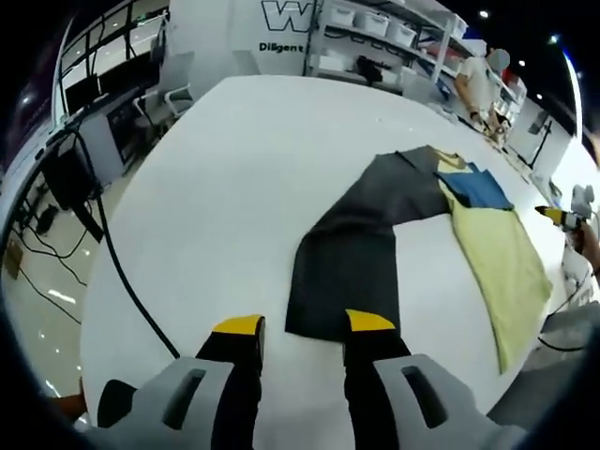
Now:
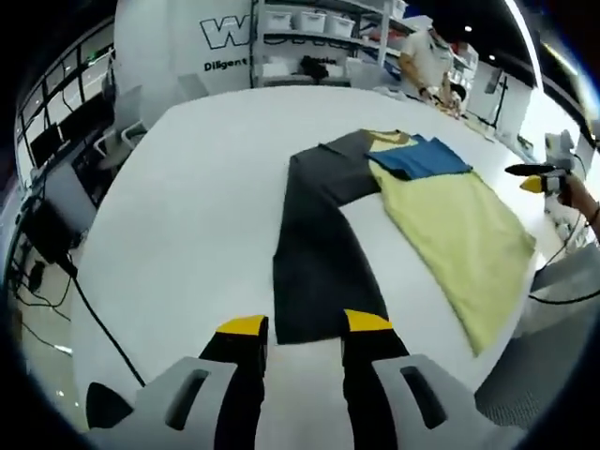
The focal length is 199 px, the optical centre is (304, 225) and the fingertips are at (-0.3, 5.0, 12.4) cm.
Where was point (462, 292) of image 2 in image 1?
[500, 316]
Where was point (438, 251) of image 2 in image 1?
[488, 276]
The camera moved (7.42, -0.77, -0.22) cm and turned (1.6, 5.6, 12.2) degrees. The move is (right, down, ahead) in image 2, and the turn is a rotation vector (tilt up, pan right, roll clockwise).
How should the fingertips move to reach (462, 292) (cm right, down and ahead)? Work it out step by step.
Same point in image 1: (500, 316)
Lens distortion: too large to triangulate
Depth by eye ≈ 15.1 cm
Right of the camera ≈ 16.7 cm
Down from the camera ≈ 7.2 cm
Offset = (right, down, depth) - fingertips = (16.7, 7.2, 15.1) - (-0.3, 5.0, 12.4) = (17.0, 2.2, 2.7) cm
If I closed now, would that point be between the fingertips? no
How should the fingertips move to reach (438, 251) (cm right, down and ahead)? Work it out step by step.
Same point in image 1: (488, 276)
Lens distortion: too large to triangulate
Depth by eye ≈ 18.7 cm
Right of the camera ≈ 15.1 cm
Down from the camera ≈ 3.0 cm
Offset = (right, down, depth) - fingertips = (15.1, 3.0, 18.7) - (-0.3, 5.0, 12.4) = (15.4, -2.0, 6.3) cm
If I closed now, would that point be between the fingertips? no
